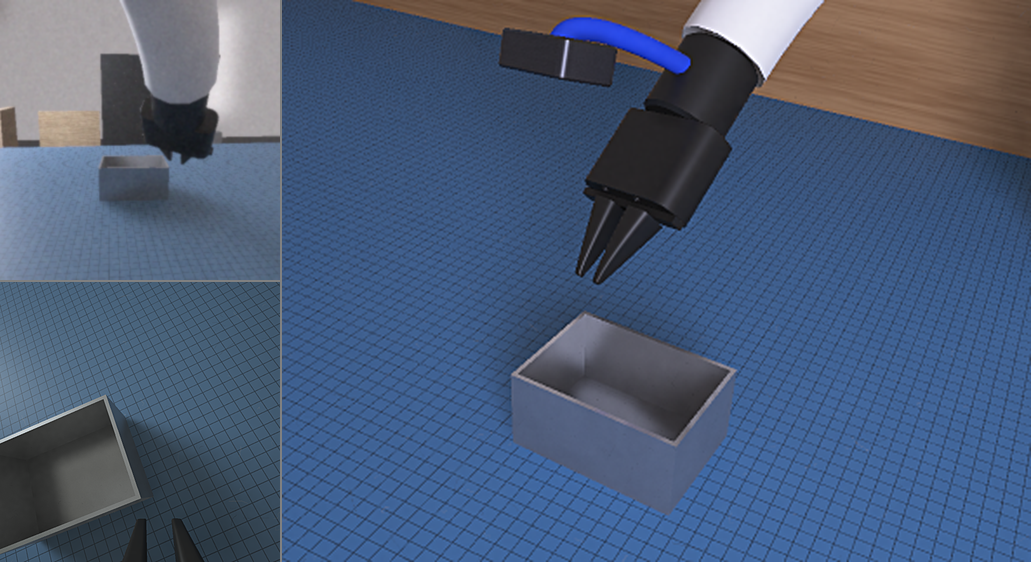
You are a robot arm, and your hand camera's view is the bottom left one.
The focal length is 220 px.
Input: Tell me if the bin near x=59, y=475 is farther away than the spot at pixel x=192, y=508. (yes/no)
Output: yes
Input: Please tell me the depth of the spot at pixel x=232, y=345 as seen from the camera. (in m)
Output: approximately 0.222 metres
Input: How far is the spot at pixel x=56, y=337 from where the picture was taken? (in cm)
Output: approximately 27.4 centimetres
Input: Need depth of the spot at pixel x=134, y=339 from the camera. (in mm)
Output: approximately 249 millimetres
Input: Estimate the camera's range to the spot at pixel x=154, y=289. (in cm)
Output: approximately 26.4 centimetres
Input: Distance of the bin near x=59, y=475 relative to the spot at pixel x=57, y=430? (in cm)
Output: approximately 5.1 centimetres
